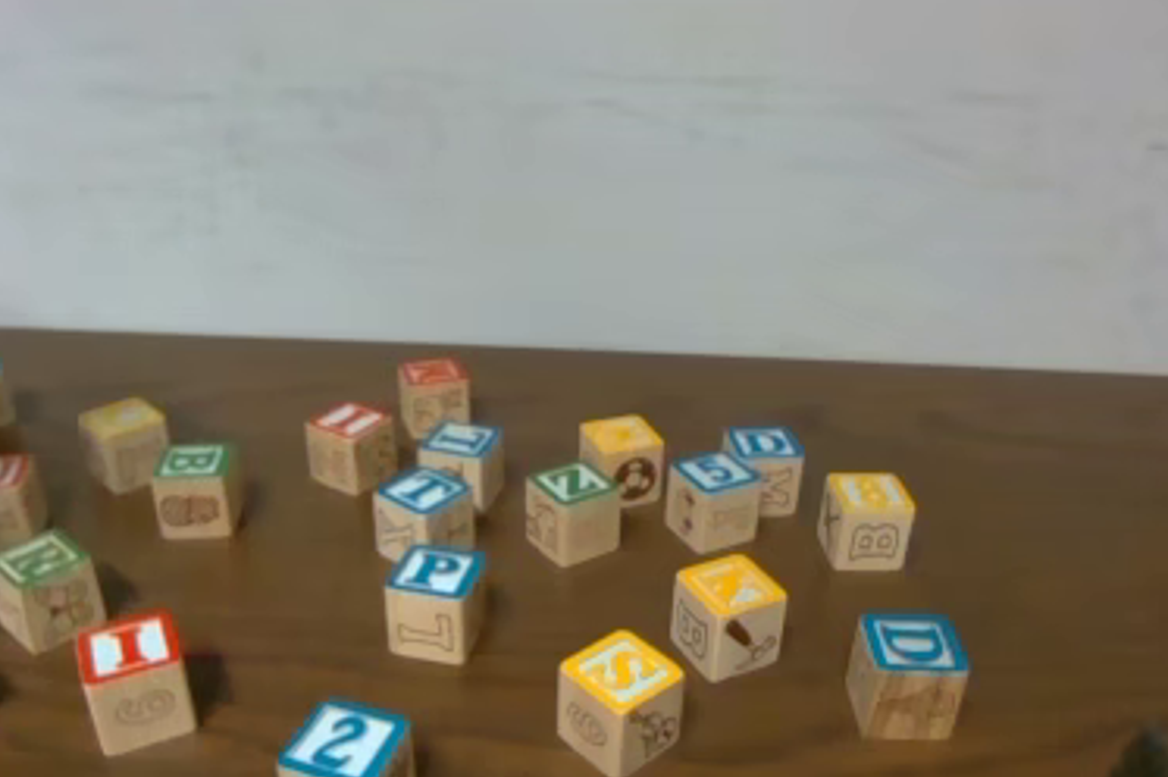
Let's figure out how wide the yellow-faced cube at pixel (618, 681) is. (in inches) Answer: roughly 1.7 inches
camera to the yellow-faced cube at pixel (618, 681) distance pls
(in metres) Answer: roughly 0.312 metres
